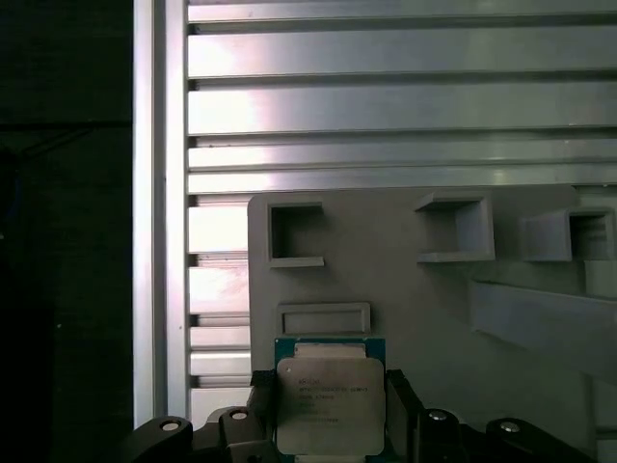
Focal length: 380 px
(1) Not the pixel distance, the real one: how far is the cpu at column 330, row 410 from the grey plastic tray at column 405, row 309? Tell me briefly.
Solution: Around 11.3 centimeters, point to point.
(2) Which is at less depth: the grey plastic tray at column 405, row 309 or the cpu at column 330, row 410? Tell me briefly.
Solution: The cpu, by the look of it.
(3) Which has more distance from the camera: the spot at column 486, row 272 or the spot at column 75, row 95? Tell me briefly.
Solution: Farther: the spot at column 75, row 95
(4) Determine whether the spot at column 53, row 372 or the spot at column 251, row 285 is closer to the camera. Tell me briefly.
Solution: The spot at column 251, row 285 sits closer.
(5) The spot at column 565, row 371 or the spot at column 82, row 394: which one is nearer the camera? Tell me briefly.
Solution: Closer: the spot at column 565, row 371
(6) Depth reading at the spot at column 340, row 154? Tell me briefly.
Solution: Its depth is about 25.8 centimeters.
